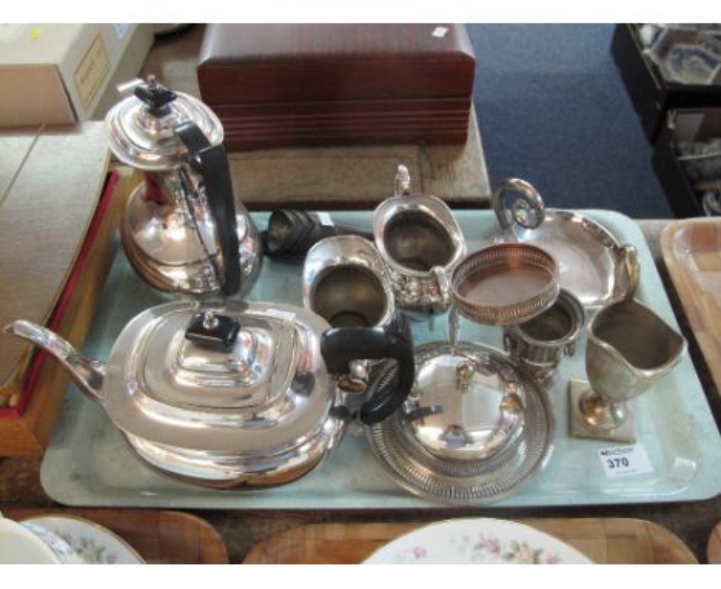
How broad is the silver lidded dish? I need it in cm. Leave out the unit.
15.3
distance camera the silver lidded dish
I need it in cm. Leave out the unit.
89.9
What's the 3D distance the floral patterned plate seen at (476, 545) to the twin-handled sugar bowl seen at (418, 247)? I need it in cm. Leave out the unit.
30.0
